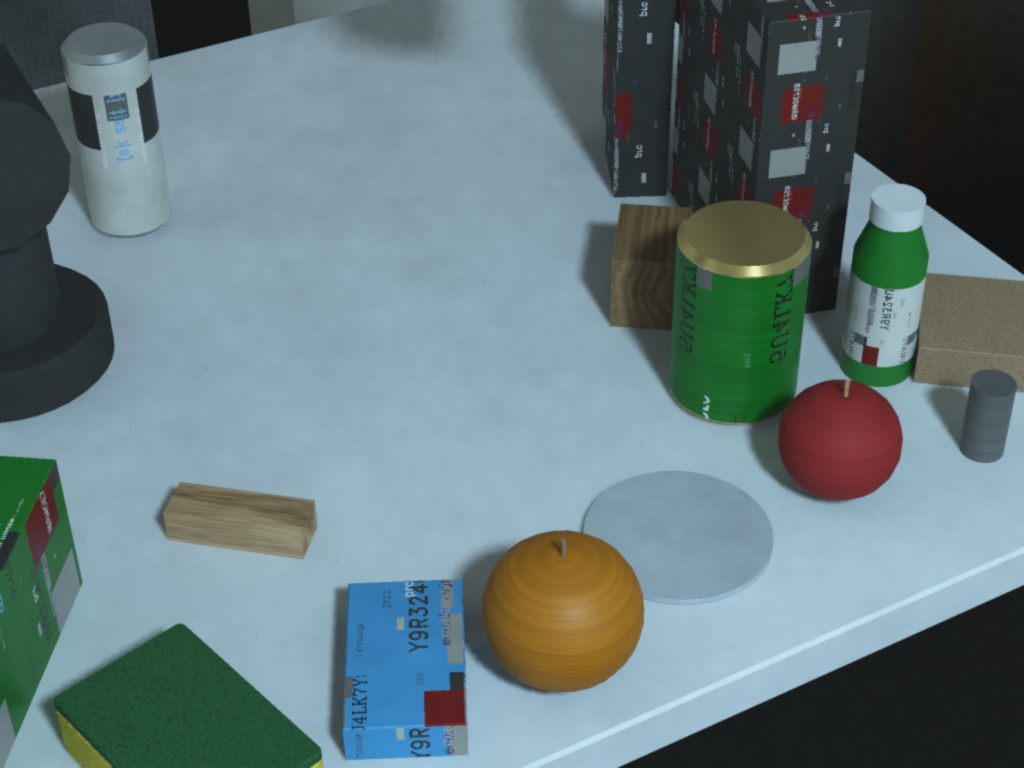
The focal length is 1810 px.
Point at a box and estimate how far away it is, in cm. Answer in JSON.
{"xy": [405, 670], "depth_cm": 86.0}
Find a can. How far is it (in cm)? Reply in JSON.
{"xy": [738, 311], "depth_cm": 98.3}
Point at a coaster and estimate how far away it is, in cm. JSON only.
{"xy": [684, 535], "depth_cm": 95.9}
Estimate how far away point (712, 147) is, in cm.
112.5
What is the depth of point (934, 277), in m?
1.10
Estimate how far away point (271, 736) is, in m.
0.81
